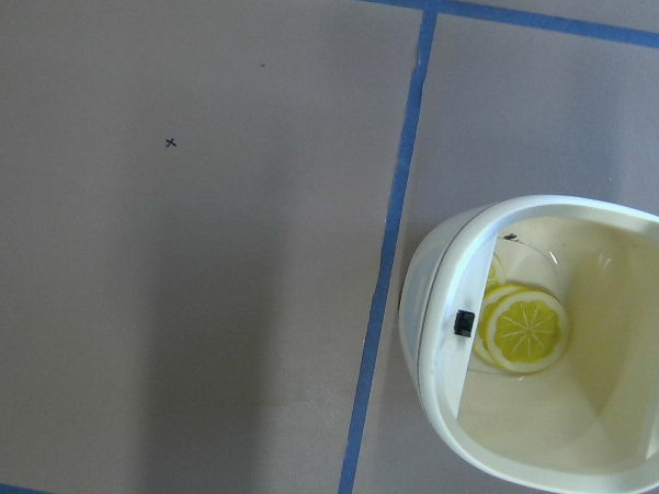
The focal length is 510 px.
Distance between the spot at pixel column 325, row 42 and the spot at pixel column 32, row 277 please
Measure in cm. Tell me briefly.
Around 27.0 centimetres.

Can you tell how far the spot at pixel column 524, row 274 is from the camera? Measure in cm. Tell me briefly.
35.6 centimetres from the camera.

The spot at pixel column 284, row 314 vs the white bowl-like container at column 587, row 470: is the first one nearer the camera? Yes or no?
no

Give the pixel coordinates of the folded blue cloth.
I can't answer that: there isn't a folded blue cloth in the photo.

